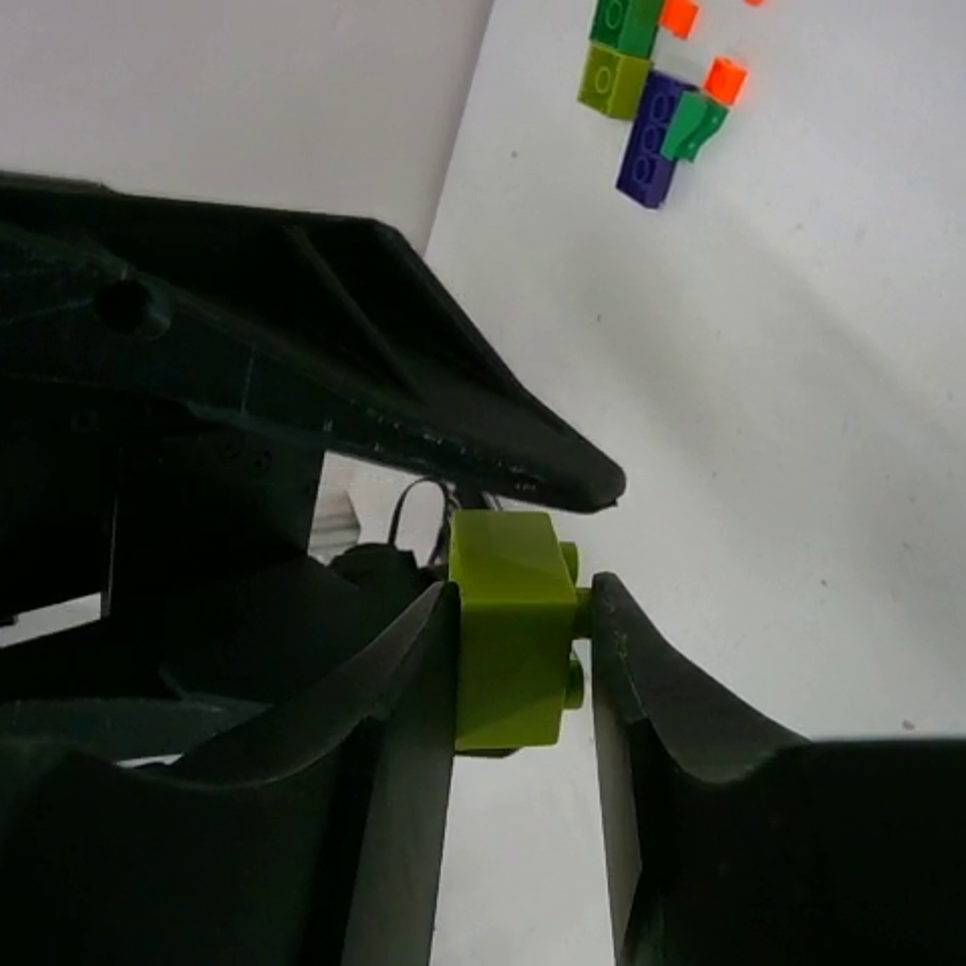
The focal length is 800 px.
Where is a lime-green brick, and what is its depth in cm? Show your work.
Pixel: (612, 89)
Edges: (603, 112), (621, 54)
Span in pixels = √((621 - 603)² + (112 - 54)²) = 61 px
Physical span ≈ 3.1 cm
Distance from the camera = focal length · physical span / span in pixels = 800 · 3.1 / 61 = 40.7 cm
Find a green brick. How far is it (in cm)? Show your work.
Pixel: (697, 119)
Edges: (677, 160), (707, 99)
Span in pixels = √((707 - 677)² + (160 - 99)²) = 68 px
Physical span ≈ 3.2 cm
Distance from the camera = focal length · physical span / span in pixels = 800 · 3.2 / 68 = 37.6 cm
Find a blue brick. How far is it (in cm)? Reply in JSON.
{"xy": [647, 172], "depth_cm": 42.3}
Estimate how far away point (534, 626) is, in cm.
13.1
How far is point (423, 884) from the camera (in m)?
0.092
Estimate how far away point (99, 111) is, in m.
0.522
